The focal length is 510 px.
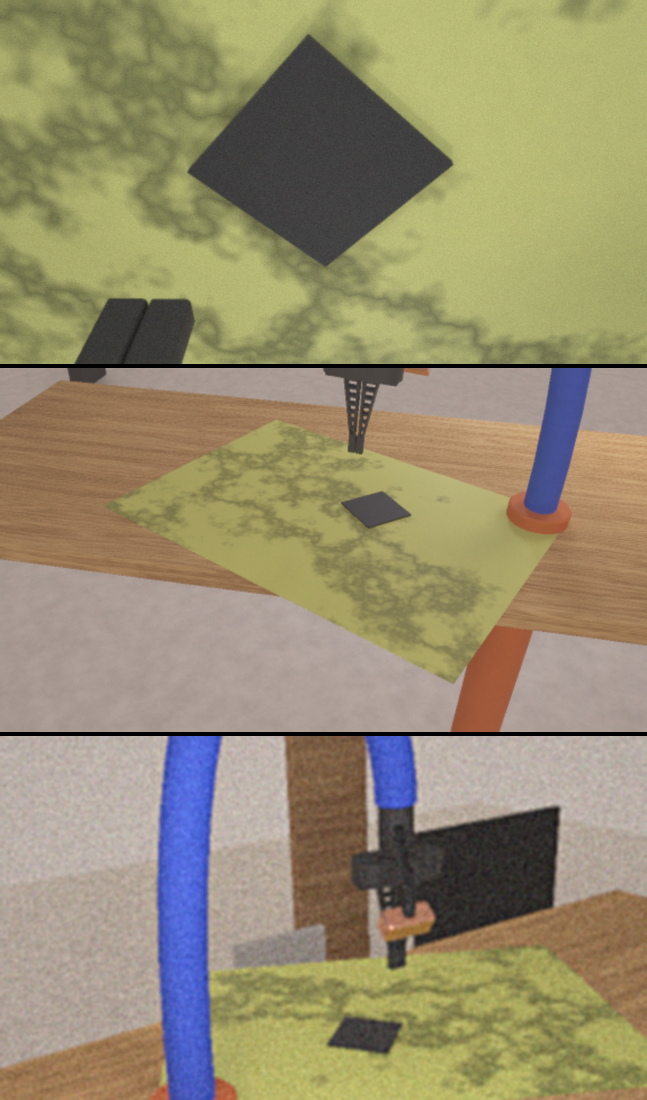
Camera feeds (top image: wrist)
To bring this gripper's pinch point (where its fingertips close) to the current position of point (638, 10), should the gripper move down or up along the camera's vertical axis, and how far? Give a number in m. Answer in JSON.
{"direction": "up", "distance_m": 0.090}

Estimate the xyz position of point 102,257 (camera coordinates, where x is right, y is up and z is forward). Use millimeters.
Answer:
(-104, -36, 239)

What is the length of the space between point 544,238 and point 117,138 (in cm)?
18.4

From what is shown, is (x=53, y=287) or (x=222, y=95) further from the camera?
(x=53, y=287)

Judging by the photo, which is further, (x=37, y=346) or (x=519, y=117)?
(x=37, y=346)

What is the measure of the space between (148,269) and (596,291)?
0.212 metres

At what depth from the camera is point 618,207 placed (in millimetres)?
211

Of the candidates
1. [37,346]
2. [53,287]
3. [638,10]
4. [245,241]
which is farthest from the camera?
[37,346]

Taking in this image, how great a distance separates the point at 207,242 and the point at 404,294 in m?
0.096

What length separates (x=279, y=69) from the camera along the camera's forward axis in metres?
0.179

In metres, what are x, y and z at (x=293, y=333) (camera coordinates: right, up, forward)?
(-0.015, -0.078, 0.263)

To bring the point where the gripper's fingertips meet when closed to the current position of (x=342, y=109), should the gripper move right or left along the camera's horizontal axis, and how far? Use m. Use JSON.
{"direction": "right", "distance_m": 0.052}

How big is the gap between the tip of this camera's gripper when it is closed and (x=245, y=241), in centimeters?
9.8

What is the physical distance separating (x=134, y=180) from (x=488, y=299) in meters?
0.171

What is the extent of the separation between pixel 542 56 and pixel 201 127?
12.7 centimetres

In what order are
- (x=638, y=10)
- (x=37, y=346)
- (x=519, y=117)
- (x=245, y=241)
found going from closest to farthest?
1. (x=638, y=10)
2. (x=519, y=117)
3. (x=245, y=241)
4. (x=37, y=346)

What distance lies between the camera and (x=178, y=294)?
25.0 centimetres

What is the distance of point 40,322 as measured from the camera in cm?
26.7

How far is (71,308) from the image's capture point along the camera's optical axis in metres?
0.259

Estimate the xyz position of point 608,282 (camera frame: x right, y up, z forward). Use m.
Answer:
(0.132, -0.046, 0.234)

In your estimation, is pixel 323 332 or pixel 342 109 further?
pixel 323 332

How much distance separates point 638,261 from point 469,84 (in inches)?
4.76

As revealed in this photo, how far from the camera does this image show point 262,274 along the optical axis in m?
0.240

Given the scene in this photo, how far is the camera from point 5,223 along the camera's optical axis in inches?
9.02

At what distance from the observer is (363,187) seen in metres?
0.206

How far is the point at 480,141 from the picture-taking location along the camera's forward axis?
19.6cm

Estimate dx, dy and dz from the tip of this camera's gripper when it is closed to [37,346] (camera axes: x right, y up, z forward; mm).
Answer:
(-112, -56, 146)
